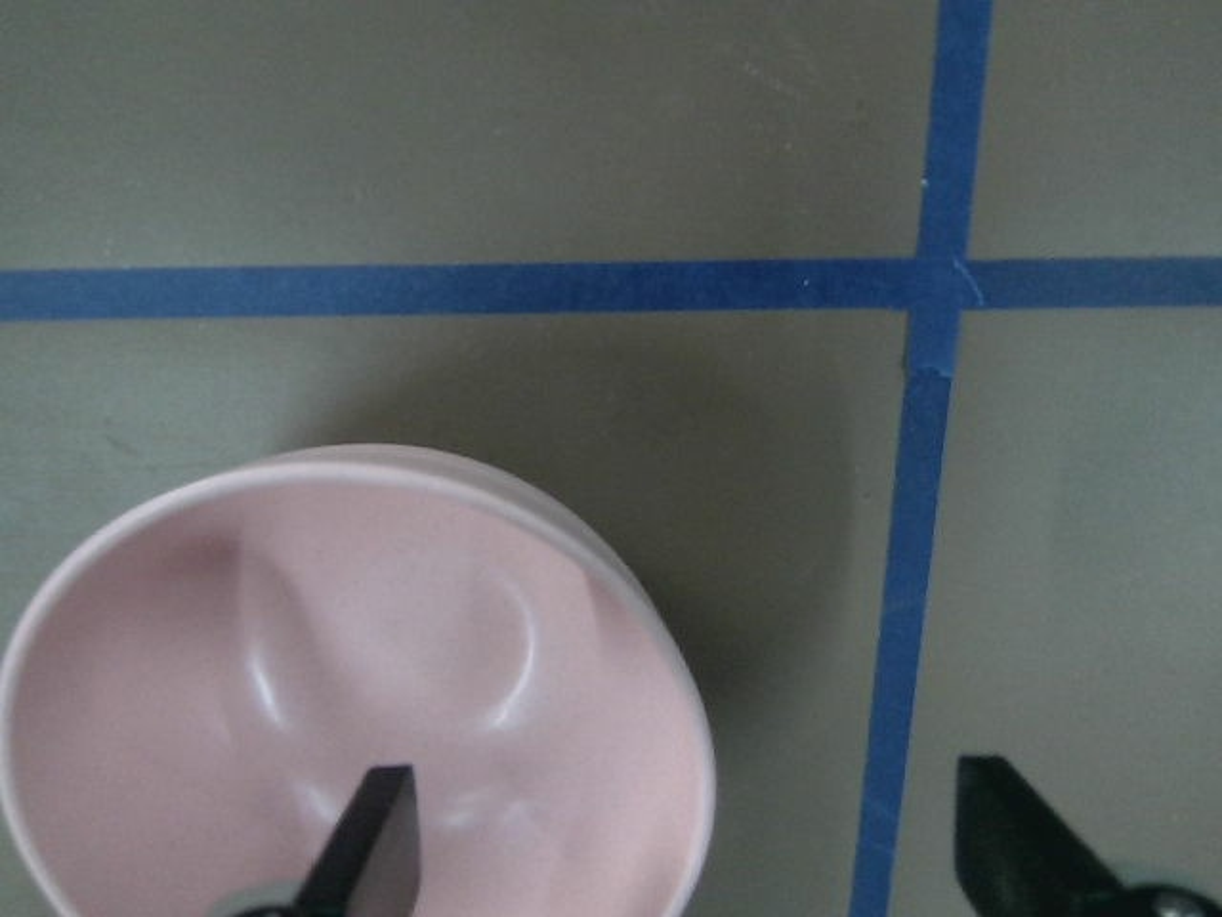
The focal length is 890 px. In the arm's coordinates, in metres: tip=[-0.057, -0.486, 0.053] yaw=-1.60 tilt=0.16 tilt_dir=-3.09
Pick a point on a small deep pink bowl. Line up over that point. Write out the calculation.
Small deep pink bowl: at (302, 619)
Going straight down, the gripper lands at: (665, 661)
Error right in the image: about -0.081 m
Error up in the image: about 0.013 m
Image right, in the arm's axes = (cos(yaw), sin(yaw)) = (cos(-1.60), sin(-1.60)) = (-0.029, -1.000)
Image up, in the arm's axes = (-sin(yaw), cos(yaw)) = (1.000, -0.029)
Move = error right * image right + error up * image up = -0.081 * (-0.029, -1.000) + 0.013 * (1.000, -0.029) = (0.015, 0.081) m
Target = tip + move = (-0.057, -0.486) + (0.015, 0.081) = (-0.042, -0.405) m
Length of the move = sqrt(0.015^2 + 0.081^2) = 0.082 m
Already lined up (within 0.02 m)? 0.082 >= 0.02, so no
